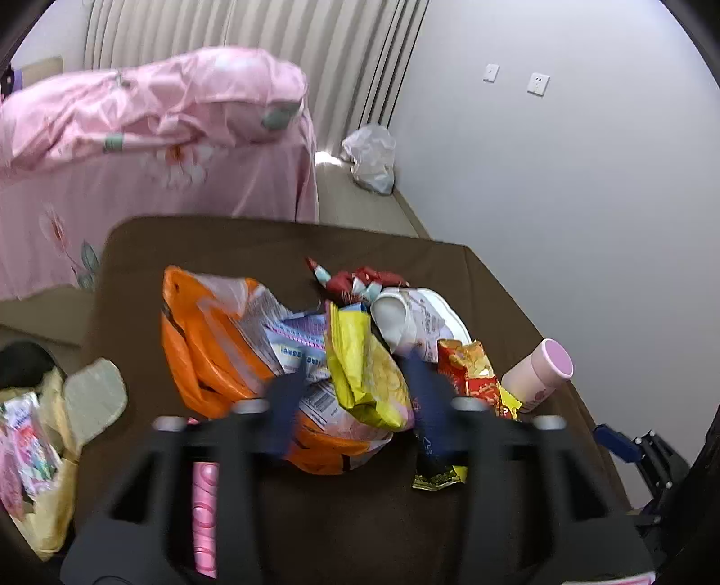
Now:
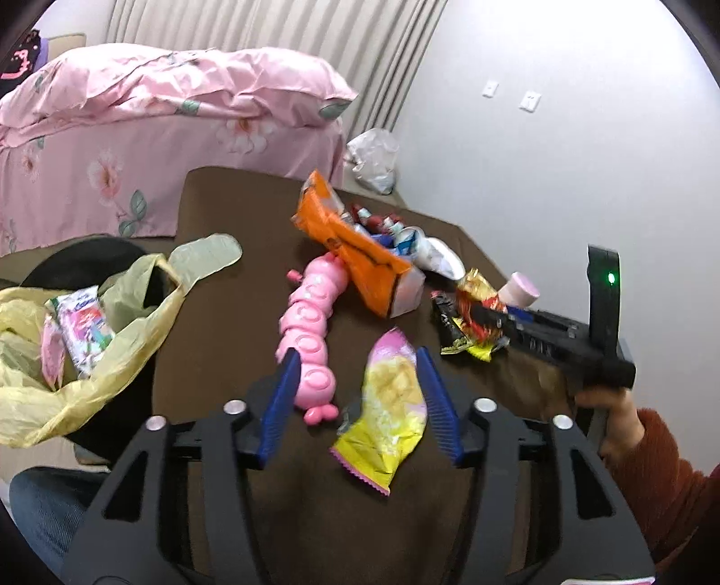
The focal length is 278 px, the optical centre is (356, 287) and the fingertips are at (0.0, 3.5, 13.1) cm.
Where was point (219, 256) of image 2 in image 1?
[101, 404]
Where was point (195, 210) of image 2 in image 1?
[100, 301]
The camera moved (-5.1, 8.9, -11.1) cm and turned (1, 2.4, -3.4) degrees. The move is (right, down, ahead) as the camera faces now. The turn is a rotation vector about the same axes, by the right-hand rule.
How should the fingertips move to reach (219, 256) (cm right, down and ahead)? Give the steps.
In image 1: (101, 404)
Lens distortion: too large to triangulate
Depth ~ 20.8 cm
Right of the camera ~ -11.3 cm
Down from the camera ~ -2.6 cm
From the fingertips = (right, down, depth) - fingertips = (-11.3, -2.6, 20.8) - (0.0, 3.5, 13.1) = (-11.3, -6.1, 7.7) cm
Would the fingertips close on that exact spot? no
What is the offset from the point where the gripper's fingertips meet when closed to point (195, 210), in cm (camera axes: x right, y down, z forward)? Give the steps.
In image 1: (100, 301)
Lens distortion: too large to triangulate
Depth ~ 25.9 cm
Right of the camera ~ -17.8 cm
Down from the camera ~ -8.4 cm
From the fingertips = (right, down, depth) - fingertips = (-17.8, -8.4, 25.9) - (0.0, 3.5, 13.1) = (-17.8, -11.9, 12.8) cm
Would the fingertips close on that exact spot? no
